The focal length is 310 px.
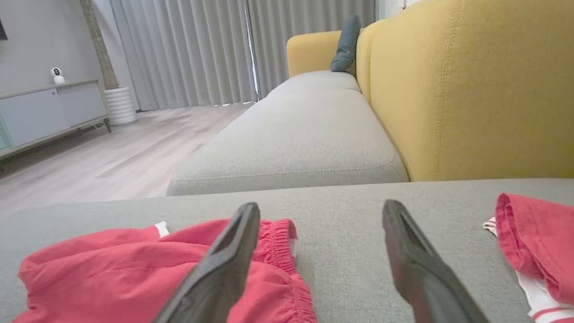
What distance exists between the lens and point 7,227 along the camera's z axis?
1.655 feet

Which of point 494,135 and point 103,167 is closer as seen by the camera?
point 494,135

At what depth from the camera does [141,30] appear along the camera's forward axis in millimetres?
3879

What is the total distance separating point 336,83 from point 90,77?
278.3cm

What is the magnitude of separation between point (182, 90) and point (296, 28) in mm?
1607

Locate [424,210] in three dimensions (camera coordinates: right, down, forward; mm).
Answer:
(168, 60, 358)

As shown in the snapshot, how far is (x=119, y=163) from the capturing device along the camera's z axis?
2.09m

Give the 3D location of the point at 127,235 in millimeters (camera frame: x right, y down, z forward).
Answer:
(-161, 76, 323)

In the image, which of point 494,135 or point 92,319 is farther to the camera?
point 494,135

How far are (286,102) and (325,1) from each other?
265.8cm

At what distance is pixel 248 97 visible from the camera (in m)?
3.96

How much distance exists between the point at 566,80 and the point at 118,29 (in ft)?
14.46

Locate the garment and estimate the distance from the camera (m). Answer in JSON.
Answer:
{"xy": [105, 293], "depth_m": 0.235}

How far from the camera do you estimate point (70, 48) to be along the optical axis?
3165mm

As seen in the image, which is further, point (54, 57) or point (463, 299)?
point (54, 57)

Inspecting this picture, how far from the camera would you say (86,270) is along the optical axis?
0.25 meters

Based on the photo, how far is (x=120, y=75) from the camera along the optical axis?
382.1cm

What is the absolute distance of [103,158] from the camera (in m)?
2.29
